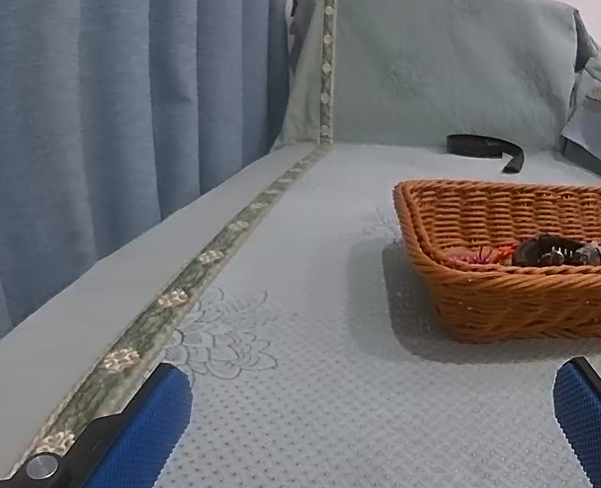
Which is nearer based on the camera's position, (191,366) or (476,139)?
(191,366)

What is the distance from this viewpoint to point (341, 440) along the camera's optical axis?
0.212 metres

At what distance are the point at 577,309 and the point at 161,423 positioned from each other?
252 mm

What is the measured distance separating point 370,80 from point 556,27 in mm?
550

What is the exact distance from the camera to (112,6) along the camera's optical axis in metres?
0.564

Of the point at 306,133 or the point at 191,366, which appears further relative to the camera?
the point at 306,133

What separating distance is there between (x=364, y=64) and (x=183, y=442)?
1.140 meters

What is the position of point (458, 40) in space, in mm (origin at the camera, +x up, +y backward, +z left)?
(544, -1116, -405)

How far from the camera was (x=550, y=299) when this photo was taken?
24.1cm

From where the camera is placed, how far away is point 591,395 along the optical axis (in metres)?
0.081

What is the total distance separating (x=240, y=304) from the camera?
0.350 meters

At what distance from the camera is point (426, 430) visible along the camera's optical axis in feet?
0.695

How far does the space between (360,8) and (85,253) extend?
0.993 metres

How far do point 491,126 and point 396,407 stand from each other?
1067 mm

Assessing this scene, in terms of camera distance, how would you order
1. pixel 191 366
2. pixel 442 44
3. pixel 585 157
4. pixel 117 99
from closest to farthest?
pixel 191 366, pixel 117 99, pixel 585 157, pixel 442 44

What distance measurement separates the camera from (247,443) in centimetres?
21.2

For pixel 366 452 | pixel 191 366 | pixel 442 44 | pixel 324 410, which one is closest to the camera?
pixel 366 452

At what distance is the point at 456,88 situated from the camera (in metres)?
1.131

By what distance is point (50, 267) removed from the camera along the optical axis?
50.6 cm

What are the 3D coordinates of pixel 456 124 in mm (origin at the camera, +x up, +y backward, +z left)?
(310, -1139, -395)

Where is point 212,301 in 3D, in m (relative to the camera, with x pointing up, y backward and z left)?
(-0.044, -0.356, 0.068)

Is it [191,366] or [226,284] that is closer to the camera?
[191,366]

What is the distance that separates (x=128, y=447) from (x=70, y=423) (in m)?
0.181
